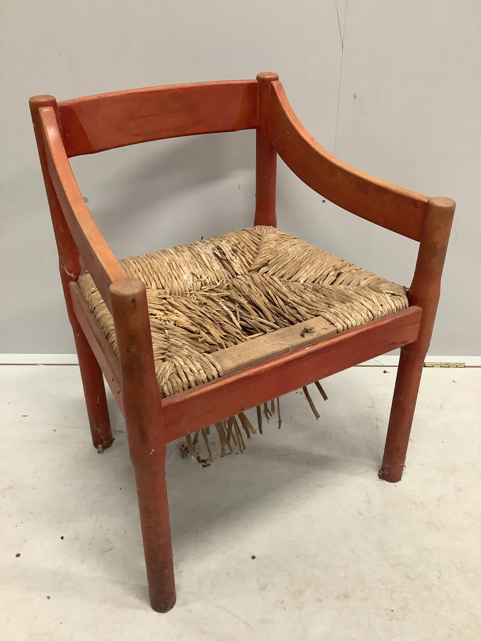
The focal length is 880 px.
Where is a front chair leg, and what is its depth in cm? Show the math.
Location: (145, 434)
Opposite edges: (127, 278), (165, 611)
Size in pixels = √((165 − 127)² + (611 − 278)²) = 335 px
True size ≈ 55.2 cm
Distance = focal length × true size / size in pixels = 880 × 55.2 / 335 = 145.0 cm
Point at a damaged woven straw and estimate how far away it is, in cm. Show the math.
Location: (240, 300)
Opposite edges: (101, 323), (401, 287)
Size in pixels = √((401 − 101)² + (323 − 287)²) = 302 px
True size ≈ 58.8 cm
Distance = focal length × true size / size in pixels = 880 × 58.8 / 302 = 171.3 cm
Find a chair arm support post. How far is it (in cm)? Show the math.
Location: (420, 347)
Opposite edges: (391, 482), (443, 199)
Size in pixels = √((443 − 391)² + (482 − 199)²) = 288 px
True size ≈ 56.0 cm
Distance = focal length × true size / size in pixels = 880 × 56.0 / 288 = 171.1 cm
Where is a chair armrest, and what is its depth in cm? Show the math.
Location: (79, 210)
Opposite edges: (38, 110), (109, 308)
Size in pixels = √((109 − 38)² + (308 − 110)²) = 210 px
True size ≈ 36.2 cm
Distance = focal length × true size / size in pixels = 880 × 36.2 / 210 = 151.7 cm
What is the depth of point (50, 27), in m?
1.85
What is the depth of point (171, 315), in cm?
165.2
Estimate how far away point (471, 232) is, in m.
2.17
